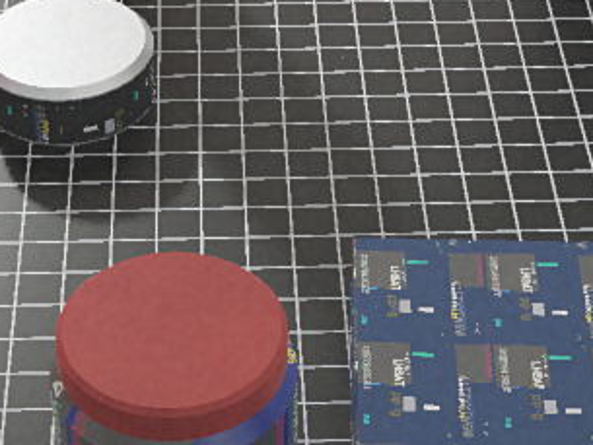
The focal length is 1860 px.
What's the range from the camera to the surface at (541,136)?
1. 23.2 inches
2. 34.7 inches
2
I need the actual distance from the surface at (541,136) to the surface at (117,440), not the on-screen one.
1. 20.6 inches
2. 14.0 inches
2
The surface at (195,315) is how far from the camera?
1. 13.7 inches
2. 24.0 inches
2
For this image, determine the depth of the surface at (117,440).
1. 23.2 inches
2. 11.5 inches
1
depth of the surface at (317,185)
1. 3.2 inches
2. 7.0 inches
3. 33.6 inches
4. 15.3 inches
3
